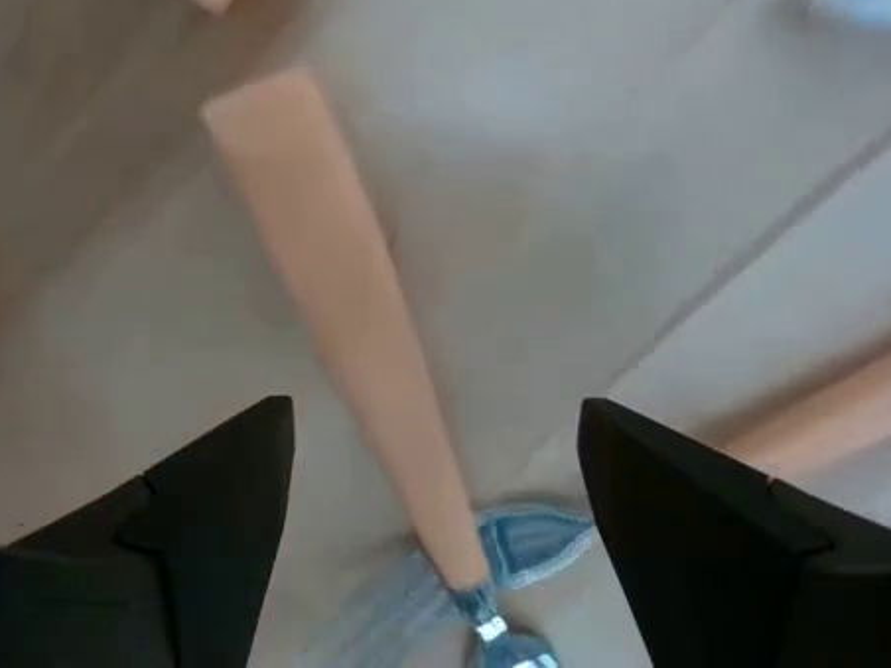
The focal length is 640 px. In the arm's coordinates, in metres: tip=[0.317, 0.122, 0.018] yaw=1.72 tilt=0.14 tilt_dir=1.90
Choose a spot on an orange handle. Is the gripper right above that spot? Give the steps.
Orange handle: at (330, 272)
Spot straight below the gripper: (417, 374)
Gap right in the image ≈ -0.018 m
Gap up in the image ≈ 0.023 m
Image right, in the arm's axes = (cos(yaw), sin(yaw)) = (cos(1.72), sin(1.72)) = (-0.149, 0.989)
Image up, in the arm's axes = (-sin(yaw), cos(yaw)) = (-0.989, -0.149)
Move = gap right × image right + gap up × image up = -0.018 × (-0.149, 0.989) + 0.023 × (-0.989, -0.149) = (-0.020, -0.021) m
Target = tip + move = (0.317, 0.122) + (-0.020, -0.021) = (0.297, 0.101) m
Distance to move = √((-0.020)² + (-0.021)²) = 0.029 m
Lined up (within 0.02 m)? 0.029 ≥ 0.02, so no
